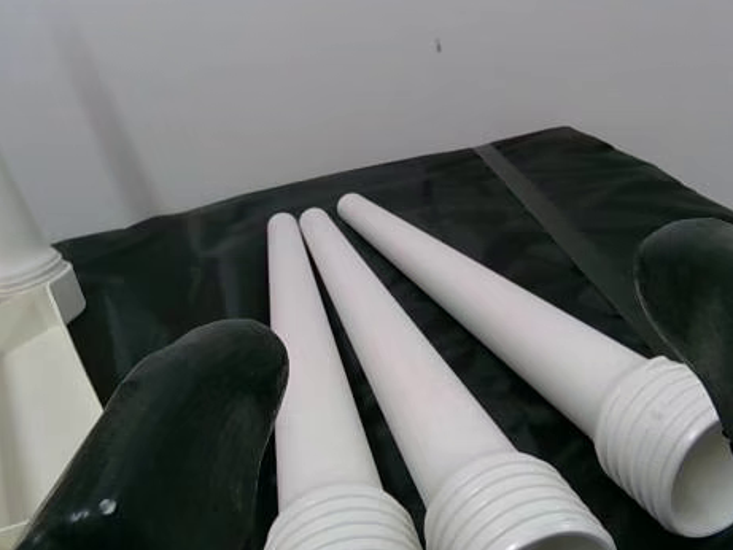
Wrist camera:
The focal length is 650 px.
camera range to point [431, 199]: 51.3 centimetres
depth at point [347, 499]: 18.5 centimetres
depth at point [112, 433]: 6.9 centimetres
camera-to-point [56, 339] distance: 41.0 centimetres
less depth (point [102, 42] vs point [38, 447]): point [38, 447]
